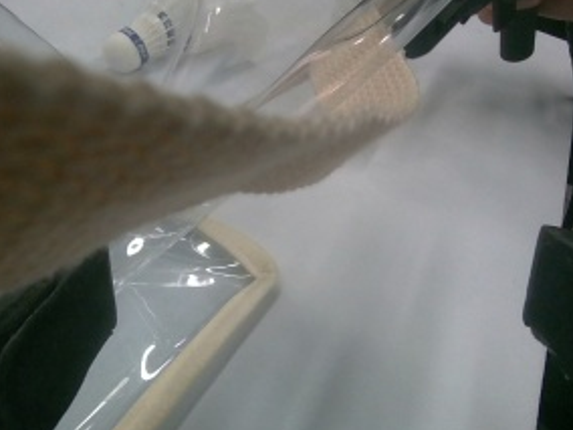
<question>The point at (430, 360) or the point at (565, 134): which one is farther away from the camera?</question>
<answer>The point at (565, 134)</answer>
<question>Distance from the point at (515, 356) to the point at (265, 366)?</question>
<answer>Approx. 10.6 centimeters</answer>
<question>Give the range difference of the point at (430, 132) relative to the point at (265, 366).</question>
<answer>Approx. 14.9 centimeters</answer>
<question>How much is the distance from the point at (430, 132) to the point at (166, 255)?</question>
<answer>Approx. 21.1 centimeters</answer>
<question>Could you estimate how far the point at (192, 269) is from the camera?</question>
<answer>Approx. 17.5 centimeters</answer>
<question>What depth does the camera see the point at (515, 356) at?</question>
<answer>Approx. 18.3 centimeters</answer>
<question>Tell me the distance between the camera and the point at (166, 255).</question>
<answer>Approx. 17.6 centimeters</answer>
